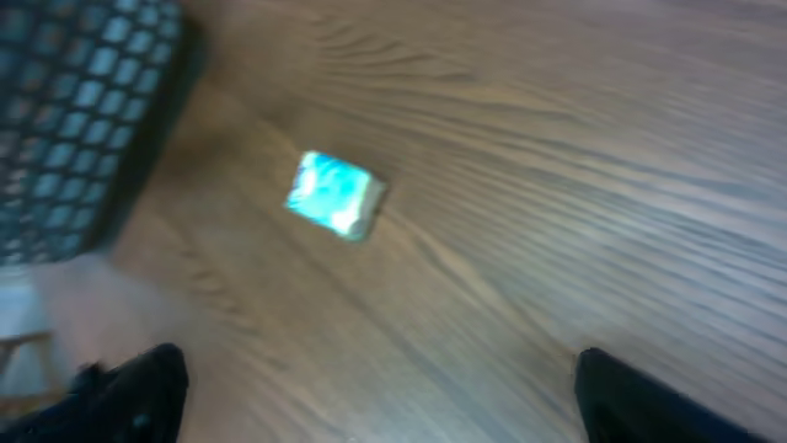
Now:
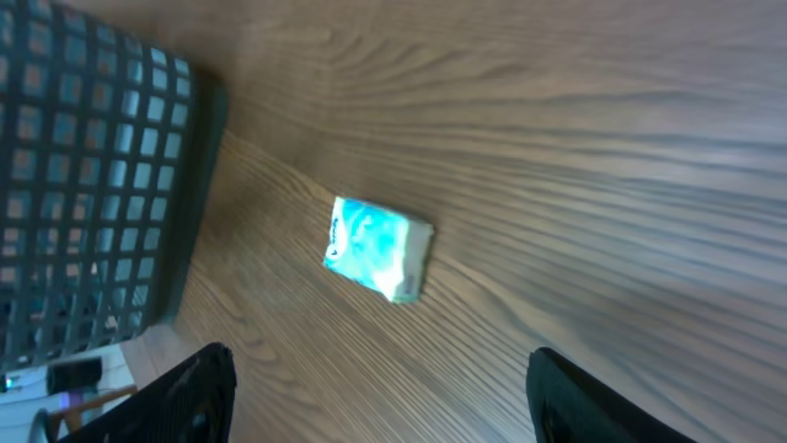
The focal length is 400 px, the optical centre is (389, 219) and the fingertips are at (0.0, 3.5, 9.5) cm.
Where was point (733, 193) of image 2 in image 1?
[596, 187]
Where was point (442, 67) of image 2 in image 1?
[412, 64]
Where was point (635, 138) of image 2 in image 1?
[539, 141]
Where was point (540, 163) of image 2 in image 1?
[473, 148]
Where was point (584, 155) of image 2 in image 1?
[504, 147]
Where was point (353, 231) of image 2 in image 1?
[321, 178]
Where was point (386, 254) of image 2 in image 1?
[346, 198]
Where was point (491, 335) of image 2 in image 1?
[418, 272]
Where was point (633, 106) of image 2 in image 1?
[541, 119]
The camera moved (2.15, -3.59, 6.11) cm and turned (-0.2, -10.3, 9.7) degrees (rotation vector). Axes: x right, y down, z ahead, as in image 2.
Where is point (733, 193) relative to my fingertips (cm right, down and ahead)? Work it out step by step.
Match in image 1: (596, 187)
Lens distortion: small
Without the rotation = (596, 187) rotated by (0.2, 10.3, -9.7) degrees = (687, 137)
Disparity in y = 137 - 193 = -56 px
Pixels from centre = 137 - 219 = -82 px
Depth = (focal length × move down - pixels from centre × move ahead) / disparity = (400 × (-3.59) - (-82) × 6.11) / (-56) = (-1436 - (-501.02)) / (-56) = -934.98 / (-56) = 16.7 cm
Right of the camera ≈ 14.5 cm
Down from the camera ≈ -1.1 cm
Offset = (right, down, depth) - fingertips = (14.5, -1.1, 16.7) - (0.0, 3.5, 9.5) = (14.5, -4.6, 7.2) cm
Is that point where the fingertips would close? no
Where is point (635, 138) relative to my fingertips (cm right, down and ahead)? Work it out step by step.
Match in image 1: (539, 141)
Lens distortion: small
Without the rotation = (539, 141) rotated by (0.2, 10.3, -9.7) degrees = (610, 100)
Disparity in y = 100 - 138 = -38 px
Pixels from centre = 100 - 219 = -119 px
Depth = (focal length × move down - pixels from centre × move ahead) / disparity = (400 × (-3.59) - (-119) × 6.11) / (-38) = (-1436 - (-727.09)) / (-38) = -708.91 / (-38) = 18.7 cm
Right of the camera = (x - centre x) × depth / focal length = (635 - 389) × 18.7 / 400 = 11.5 cm
Down from the camera = (y - centre y) × depth / focal length = (138 - 219) × 18.7 / 400 = -3.8 cm
Offset = (right, down, depth) - fingertips = (11.5, -3.8, 18.7) - (0.0, 3.5, 9.5) = (11.5, -7.3, 9.2) cm
Is that point where the fingertips would close? no
